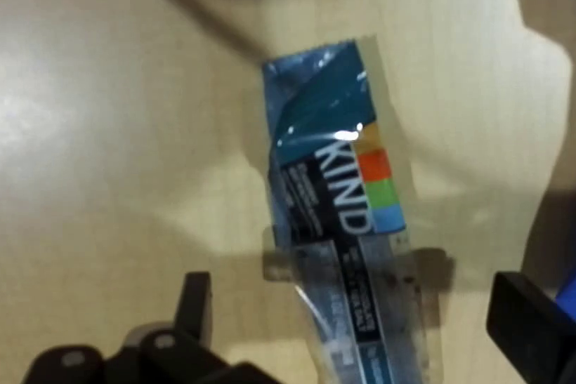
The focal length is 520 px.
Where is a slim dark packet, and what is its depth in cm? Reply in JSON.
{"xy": [339, 228], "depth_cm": 17.1}
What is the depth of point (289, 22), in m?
0.16
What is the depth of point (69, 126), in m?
0.18
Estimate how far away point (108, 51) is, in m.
0.17
